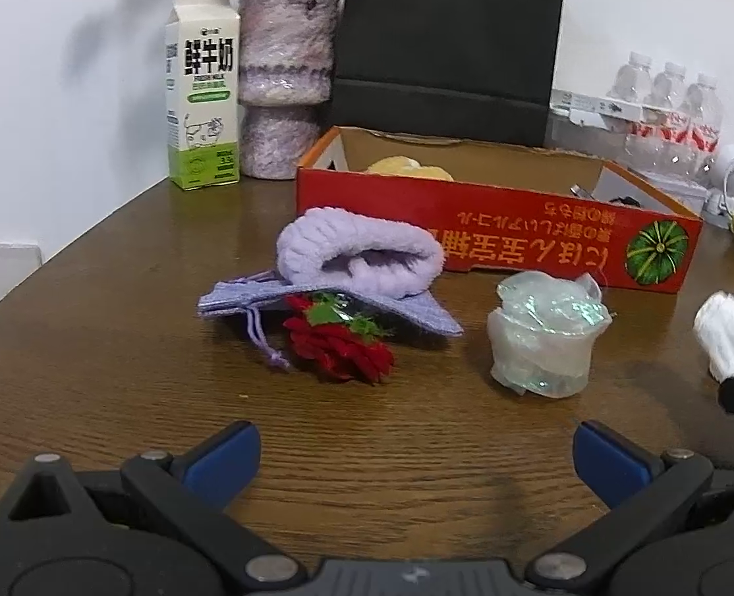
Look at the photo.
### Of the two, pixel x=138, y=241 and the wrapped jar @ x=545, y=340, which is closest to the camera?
the wrapped jar @ x=545, y=340

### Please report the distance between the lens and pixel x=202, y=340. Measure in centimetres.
around 27.2 centimetres

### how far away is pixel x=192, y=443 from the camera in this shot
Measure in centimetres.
around 19.9 centimetres

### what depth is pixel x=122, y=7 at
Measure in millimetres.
around 587 millimetres

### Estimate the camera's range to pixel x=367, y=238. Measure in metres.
around 0.297 metres

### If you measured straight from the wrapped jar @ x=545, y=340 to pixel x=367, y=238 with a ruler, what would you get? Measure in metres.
around 0.128 metres

